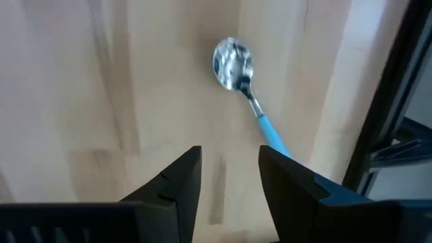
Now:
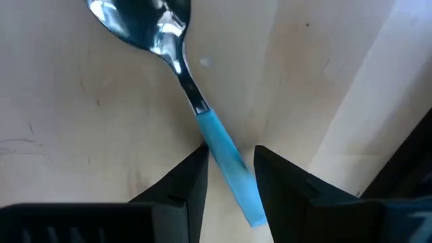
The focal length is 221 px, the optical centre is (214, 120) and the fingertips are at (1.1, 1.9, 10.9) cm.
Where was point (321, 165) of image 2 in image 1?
[320, 143]
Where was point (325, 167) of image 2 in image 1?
[323, 145]
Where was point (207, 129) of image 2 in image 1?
[263, 127]
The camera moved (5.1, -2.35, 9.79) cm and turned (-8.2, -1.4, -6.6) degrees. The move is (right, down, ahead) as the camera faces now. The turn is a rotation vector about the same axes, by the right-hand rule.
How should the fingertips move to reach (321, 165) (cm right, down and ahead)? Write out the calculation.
Match in image 1: (320, 143)
Lens distortion: small
Corrected for the turn = (320, 143) rotated by (8.2, 1.4, 6.6) degrees = (324, 124)
Shift in y = 124 - 165 = -41 px
Pixels from centre = 124 - 120 = 4 px
Depth = (focal length * move down - pixels from centre * move ahead) / shift = (221 * (-2.35) - 4 * 9.79) / (-41) = (-519.35 - 39.16) / (-41) = -558.51 / (-41) = 13.6 cm
Right of the camera = (x - centre x) * depth / focal length = (321 - 214) * 13.6 / 221 = 6.6 cm
Down from the camera = (y - centre y) * depth / focal length = (165 - 120) * 13.6 / 221 = 2.8 cm
Offset = (right, down, depth) - fingertips = (6.6, 2.8, 13.6) - (1.1, 1.9, 10.9) = (5.5, 0.9, 2.7) cm
Is that point where the fingertips would close? no
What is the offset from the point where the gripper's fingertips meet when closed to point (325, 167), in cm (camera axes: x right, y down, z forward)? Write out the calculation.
Match in image 1: (323, 145)
Lens distortion: small
Corrected for the turn = (323, 145) rotated by (8.2, 1.4, 6.6) degrees = (327, 126)
Shift in y = 126 - 167 = -41 px
Pixels from centre = 126 - 120 = 6 px
Depth = (focal length * move down - pixels from centre * move ahead) / shift = (221 * (-2.35) - 6 * 9.79) / (-41) = (-519.35 - 58.74) / (-41) = -578.09 / (-41) = 14.1 cm
Right of the camera = (x - centre x) * depth / focal length = (325 - 214) * 14.1 / 221 = 7.1 cm
Down from the camera = (y - centre y) * depth / focal length = (167 - 120) * 14.1 / 221 = 3.0 cm
Offset = (right, down, depth) - fingertips = (7.1, 3.0, 14.1) - (1.1, 1.9, 10.9) = (6.0, 1.1, 3.2) cm
Is that point where the fingertips would close? no
